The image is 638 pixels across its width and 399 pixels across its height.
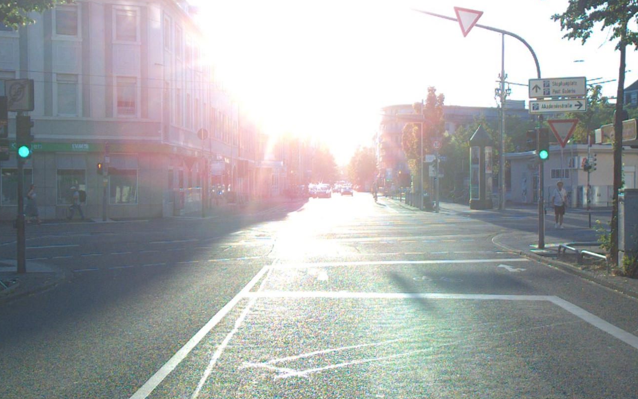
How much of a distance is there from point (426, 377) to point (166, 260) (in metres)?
12.5

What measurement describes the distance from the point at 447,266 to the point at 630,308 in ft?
18.8

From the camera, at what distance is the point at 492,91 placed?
50.3m

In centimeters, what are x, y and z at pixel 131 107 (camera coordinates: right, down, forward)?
(-983, -460, 4254)

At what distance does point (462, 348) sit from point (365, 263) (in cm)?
873

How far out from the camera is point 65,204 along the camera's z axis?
41129mm

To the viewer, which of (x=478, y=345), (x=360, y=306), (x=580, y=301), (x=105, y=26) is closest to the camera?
(x=478, y=345)

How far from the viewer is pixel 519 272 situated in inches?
595

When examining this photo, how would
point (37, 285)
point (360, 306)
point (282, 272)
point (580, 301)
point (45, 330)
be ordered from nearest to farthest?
point (45, 330)
point (360, 306)
point (580, 301)
point (37, 285)
point (282, 272)

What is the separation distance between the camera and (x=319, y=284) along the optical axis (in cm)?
1291

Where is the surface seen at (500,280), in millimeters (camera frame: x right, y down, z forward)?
(3144, 1342, 13739)

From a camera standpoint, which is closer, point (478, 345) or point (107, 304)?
point (478, 345)

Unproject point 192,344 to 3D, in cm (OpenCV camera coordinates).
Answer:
(-128, 140, 823)

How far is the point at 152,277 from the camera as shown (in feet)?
48.7

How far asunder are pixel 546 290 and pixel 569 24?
5.42 m

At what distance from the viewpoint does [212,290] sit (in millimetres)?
12437

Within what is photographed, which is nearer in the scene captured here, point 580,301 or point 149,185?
point 580,301

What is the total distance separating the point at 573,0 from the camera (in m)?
15.8

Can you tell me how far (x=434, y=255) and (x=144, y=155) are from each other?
26.7 metres

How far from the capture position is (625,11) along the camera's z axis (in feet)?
49.9

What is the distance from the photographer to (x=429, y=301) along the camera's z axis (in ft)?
36.4

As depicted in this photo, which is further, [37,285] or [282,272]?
[282,272]

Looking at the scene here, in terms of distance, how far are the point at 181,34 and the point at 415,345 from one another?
4253 cm
